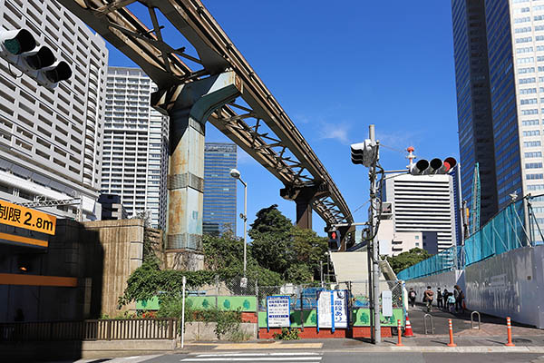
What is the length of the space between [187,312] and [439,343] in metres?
10.6

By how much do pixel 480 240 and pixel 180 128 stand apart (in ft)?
66.5

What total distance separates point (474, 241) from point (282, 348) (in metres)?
20.6

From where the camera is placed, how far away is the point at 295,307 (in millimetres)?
21422

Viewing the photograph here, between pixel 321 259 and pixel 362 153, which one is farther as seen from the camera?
pixel 321 259

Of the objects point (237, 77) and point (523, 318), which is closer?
point (523, 318)

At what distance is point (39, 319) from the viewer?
23312mm

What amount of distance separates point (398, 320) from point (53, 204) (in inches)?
1203

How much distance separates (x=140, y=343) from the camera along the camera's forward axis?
62.2 ft

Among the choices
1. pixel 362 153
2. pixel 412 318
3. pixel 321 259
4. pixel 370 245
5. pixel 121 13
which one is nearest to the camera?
pixel 362 153

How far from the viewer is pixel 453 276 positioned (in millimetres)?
39781

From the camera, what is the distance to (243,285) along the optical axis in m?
23.0

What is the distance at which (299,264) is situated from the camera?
5653cm

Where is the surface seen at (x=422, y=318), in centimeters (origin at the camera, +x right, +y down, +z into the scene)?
(885, 810, 2850)

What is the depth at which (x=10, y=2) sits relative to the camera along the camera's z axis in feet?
259

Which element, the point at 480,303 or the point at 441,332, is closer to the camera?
the point at 441,332

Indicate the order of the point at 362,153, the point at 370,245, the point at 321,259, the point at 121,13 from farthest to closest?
the point at 321,259
the point at 121,13
the point at 370,245
the point at 362,153

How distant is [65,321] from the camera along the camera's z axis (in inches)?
771

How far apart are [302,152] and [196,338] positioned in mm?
24881

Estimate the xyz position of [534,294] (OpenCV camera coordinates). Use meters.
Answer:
(11.50, 4.94, 21.16)

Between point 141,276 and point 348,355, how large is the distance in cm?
1116

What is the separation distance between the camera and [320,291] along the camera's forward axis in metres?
21.0

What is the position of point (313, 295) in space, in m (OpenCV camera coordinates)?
(2.20, 6.06, 25.73)
